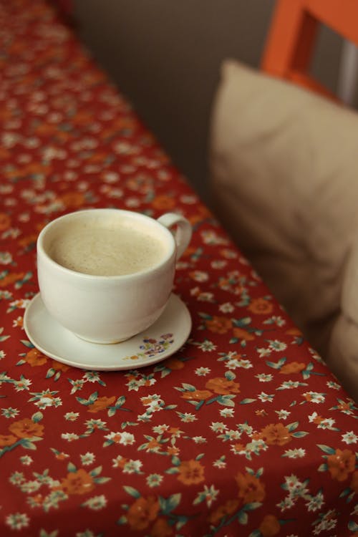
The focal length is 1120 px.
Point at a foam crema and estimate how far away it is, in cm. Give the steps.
Pixel: (108, 248)
Edges: (49, 246), (167, 249)
Apparent size = √((167 − 49)² + (249 − 246)²) = 118 px
Real size ≈ 9.7 cm
Distance from the camera = focal length × real size ÷ apparent size = 1120 × 9.7 ÷ 118 = 92.1 cm
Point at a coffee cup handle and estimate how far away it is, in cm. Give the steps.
Pixel: (179, 231)
Edges: (169, 213), (186, 248)
Apparent size = √((186 − 169)² + (248 − 213)²) = 39 px
Real size ≈ 3.4 cm
Distance from the camera = focal length × real size ÷ apparent size = 1120 × 3.4 ÷ 39 = 97.6 cm
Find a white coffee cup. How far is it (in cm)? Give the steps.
Pixel: (110, 288)
Edges: (41, 297), (190, 237)
Apparent size = √((190 − 41)² + (297 − 237)²) = 161 px
Real size ≈ 12.8 cm
Distance from the camera = focal length × real size ÷ apparent size = 1120 × 12.8 ÷ 161 = 89.0 cm
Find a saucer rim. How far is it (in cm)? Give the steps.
Pixel: (118, 345)
Edges: (29, 339), (187, 339)
Apparent size = 187 − 29 = 158 px
Real size ≈ 13.0 cm
Distance from the camera = focal length × real size ÷ apparent size = 1120 × 13.0 ÷ 158 = 92.2 cm
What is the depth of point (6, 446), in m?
0.83
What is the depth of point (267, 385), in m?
0.90
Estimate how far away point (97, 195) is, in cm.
120.2
